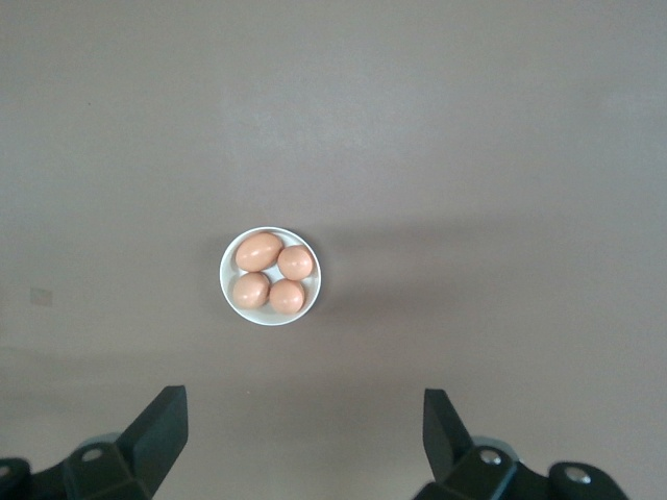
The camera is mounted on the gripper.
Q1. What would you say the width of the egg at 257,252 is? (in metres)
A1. 0.05 m

